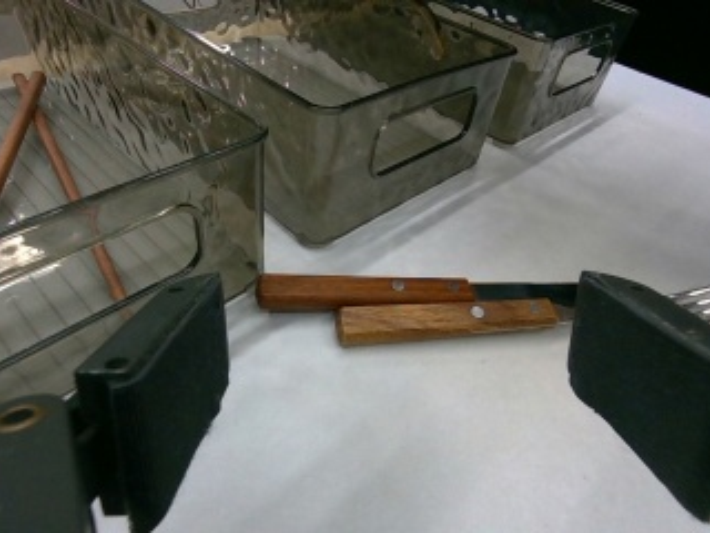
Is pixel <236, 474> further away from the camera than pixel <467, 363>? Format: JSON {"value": false}
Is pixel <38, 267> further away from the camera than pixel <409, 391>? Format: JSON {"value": false}
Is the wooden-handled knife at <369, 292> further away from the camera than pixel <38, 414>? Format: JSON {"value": true}
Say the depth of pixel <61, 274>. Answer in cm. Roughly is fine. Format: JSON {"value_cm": 21}
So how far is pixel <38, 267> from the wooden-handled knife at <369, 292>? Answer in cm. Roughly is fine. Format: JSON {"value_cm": 12}
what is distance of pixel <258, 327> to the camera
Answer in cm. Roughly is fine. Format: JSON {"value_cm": 21}
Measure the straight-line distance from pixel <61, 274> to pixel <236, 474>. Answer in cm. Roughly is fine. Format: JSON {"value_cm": 12}
